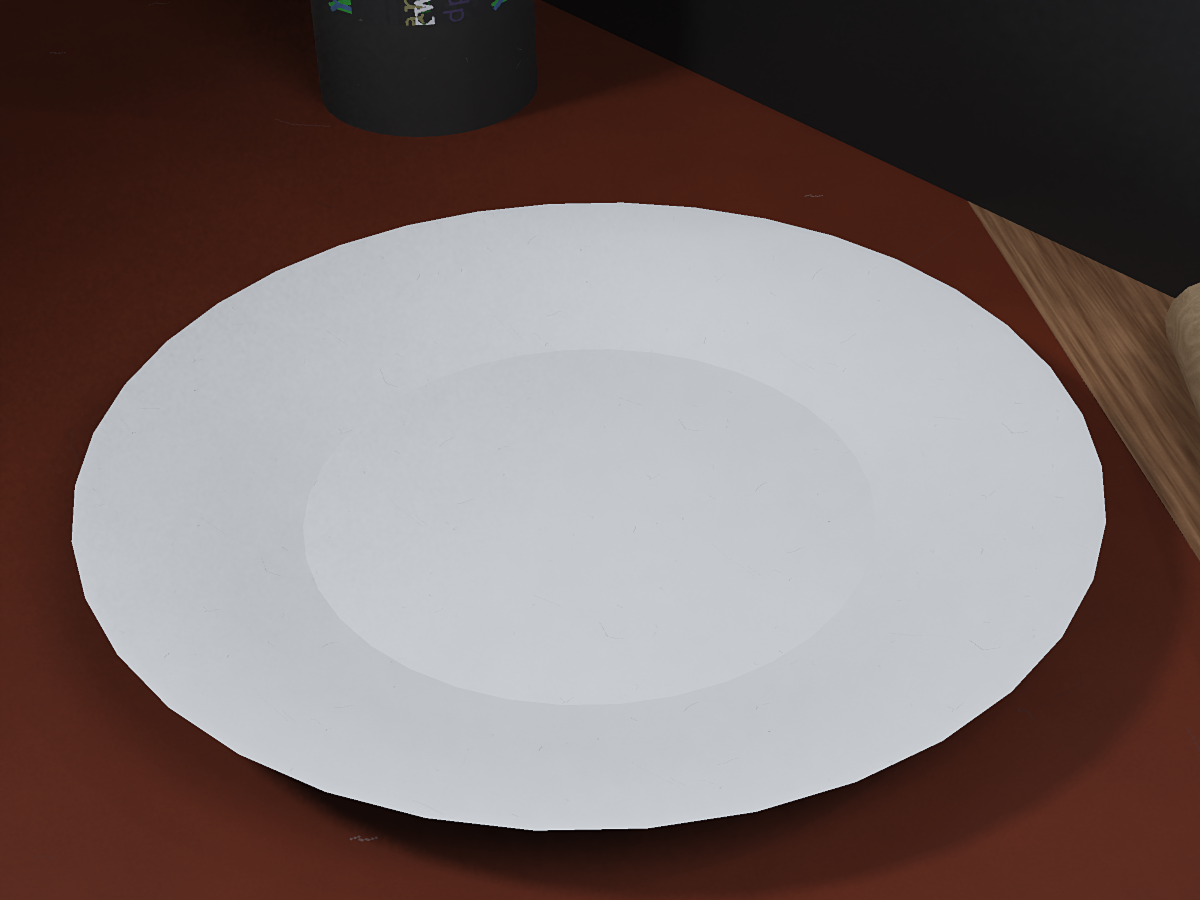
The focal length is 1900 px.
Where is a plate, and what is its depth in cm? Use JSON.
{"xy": [588, 516], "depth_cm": 46.5}
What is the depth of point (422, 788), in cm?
37.3
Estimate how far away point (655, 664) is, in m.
0.422
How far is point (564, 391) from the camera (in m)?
0.509
